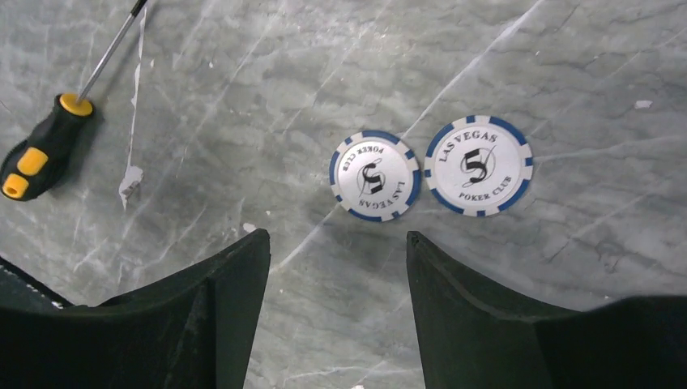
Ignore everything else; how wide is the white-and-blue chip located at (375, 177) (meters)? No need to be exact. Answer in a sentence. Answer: A gripper closing on the white-and-blue chip located at (375, 177) needs an opening of about 0.04 meters.
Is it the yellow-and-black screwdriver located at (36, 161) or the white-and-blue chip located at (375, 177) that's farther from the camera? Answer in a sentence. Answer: Comparing the white-and-blue chip located at (375, 177) and the yellow-and-black screwdriver located at (36, 161), the more distant object is the yellow-and-black screwdriver.
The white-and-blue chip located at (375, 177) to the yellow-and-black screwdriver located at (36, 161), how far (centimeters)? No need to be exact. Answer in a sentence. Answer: The 3D distance between the white-and-blue chip located at (375, 177) and the yellow-and-black screwdriver located at (36, 161) comes to 19 centimeters.
